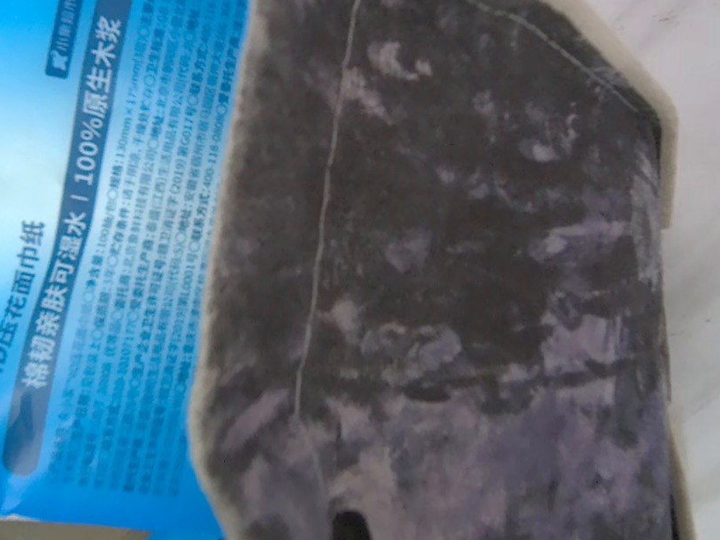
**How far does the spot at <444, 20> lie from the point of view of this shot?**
I'd say 111 mm.

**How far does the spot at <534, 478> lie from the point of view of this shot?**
I'd say 122 mm.

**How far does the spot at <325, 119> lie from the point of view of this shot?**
I'd say 88 mm.

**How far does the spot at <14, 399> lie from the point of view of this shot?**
I'd say 130 mm.

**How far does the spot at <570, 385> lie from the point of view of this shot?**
I'd say 136 mm.

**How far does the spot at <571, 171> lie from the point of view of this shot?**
I'd say 142 mm.

